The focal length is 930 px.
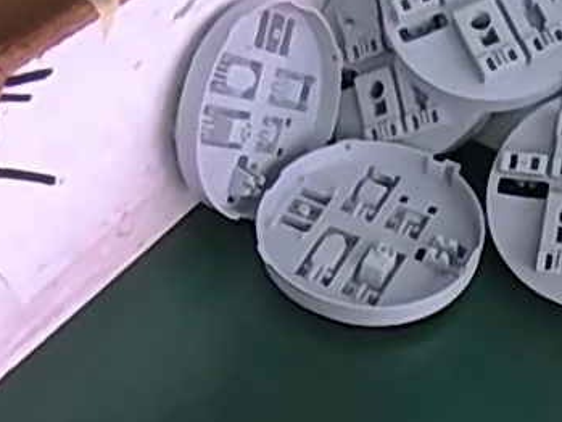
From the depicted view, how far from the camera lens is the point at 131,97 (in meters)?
0.400

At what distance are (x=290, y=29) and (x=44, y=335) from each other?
0.604 feet

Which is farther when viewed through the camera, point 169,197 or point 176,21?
point 169,197

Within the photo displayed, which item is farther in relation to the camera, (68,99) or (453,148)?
(453,148)

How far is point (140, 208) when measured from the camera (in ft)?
1.436

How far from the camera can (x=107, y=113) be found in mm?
391

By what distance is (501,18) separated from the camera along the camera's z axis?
431 mm

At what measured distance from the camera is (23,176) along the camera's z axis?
14.42 inches

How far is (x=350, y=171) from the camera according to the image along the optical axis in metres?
0.472

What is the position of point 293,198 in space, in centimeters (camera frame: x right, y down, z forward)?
(0.7, -0.6, 46.6)

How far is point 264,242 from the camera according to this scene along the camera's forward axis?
43.5 cm

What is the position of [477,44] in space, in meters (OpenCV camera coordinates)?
(0.092, -0.078, 0.429)

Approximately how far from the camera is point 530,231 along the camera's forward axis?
42.6 cm

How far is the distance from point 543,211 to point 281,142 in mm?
138

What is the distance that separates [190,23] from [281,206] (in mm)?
101

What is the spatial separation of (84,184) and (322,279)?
0.373 feet

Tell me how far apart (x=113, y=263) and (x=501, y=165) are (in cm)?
18.8

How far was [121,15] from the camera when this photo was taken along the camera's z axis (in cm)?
37.3

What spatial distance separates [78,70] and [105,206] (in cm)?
7.3

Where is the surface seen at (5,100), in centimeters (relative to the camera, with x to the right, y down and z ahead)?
(-9.7, -3.9, 34.2)

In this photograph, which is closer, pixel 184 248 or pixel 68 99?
pixel 68 99
